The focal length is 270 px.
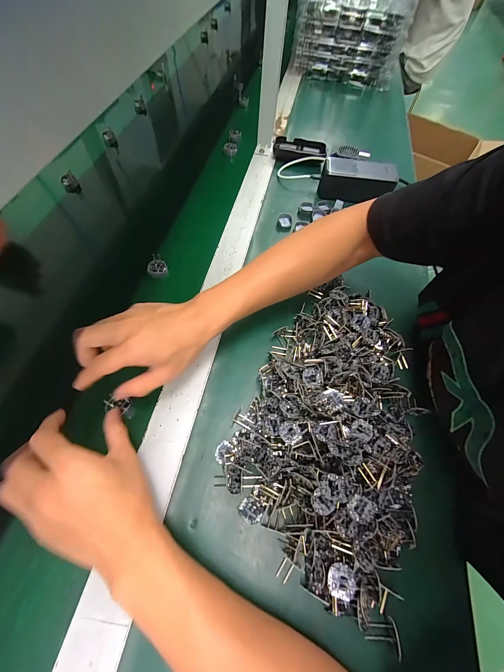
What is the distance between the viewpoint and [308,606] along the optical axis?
0.25m

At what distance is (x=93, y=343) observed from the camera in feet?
0.85

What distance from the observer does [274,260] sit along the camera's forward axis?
0.31 metres

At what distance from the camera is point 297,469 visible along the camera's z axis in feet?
0.91

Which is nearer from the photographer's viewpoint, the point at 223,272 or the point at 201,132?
the point at 223,272

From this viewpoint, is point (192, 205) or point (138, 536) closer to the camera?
point (138, 536)

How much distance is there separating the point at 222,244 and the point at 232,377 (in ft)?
0.76

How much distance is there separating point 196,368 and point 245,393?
7.0cm

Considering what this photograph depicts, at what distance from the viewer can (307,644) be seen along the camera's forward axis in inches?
8.25

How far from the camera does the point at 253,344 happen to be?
1.181 ft

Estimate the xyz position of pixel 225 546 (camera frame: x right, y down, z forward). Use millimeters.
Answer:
(-25, 202, 257)

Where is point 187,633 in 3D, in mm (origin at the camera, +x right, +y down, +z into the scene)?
(-45, 205, 185)

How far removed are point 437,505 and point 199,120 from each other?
4.489ft

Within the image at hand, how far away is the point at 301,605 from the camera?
0.25 metres

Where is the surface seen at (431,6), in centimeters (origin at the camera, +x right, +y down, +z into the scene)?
(75.4, -138.4, 112.7)

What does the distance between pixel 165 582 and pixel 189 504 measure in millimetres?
77

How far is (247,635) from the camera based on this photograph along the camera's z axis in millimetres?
188

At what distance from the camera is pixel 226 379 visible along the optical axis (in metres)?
0.34

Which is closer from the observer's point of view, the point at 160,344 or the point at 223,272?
the point at 160,344

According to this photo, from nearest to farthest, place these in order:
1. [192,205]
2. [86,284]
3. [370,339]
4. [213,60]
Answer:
1. [370,339]
2. [192,205]
3. [86,284]
4. [213,60]

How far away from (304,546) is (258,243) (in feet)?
1.35

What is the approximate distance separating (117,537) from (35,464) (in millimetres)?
89

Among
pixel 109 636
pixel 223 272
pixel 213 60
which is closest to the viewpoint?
pixel 109 636
